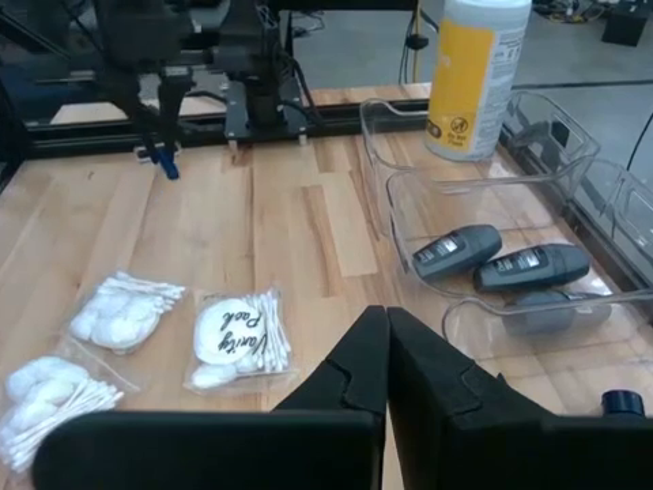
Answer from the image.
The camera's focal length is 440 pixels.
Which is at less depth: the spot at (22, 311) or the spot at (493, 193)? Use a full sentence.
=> The spot at (22, 311) and the spot at (493, 193) differ in depth, and the closer of them is the spot at (22, 311).
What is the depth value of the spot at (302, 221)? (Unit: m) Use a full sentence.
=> The distance from the camera to the spot at (302, 221) is 0.550 metres.
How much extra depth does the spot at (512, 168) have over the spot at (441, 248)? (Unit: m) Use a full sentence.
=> In this image, the spot at (512, 168) is behind the spot at (441, 248) by roughly 0.179 metres.
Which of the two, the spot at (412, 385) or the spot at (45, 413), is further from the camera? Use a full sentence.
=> Of the spot at (412, 385) and the spot at (45, 413), the more distant from the viewpoint is the spot at (45, 413).
